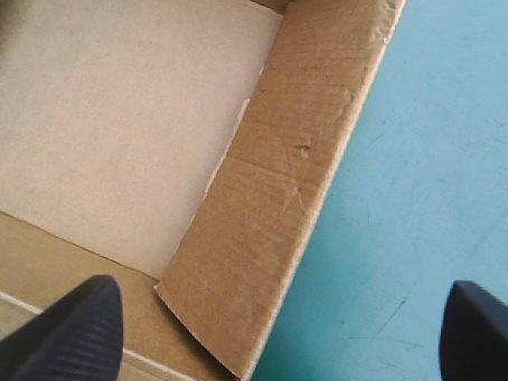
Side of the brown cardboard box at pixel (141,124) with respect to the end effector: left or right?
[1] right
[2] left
[2] left
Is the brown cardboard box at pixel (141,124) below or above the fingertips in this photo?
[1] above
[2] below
[1] above
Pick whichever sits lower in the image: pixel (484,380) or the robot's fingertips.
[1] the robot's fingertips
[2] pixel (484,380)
[2] pixel (484,380)
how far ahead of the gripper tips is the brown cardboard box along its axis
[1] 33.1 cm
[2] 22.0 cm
[2] 22.0 cm
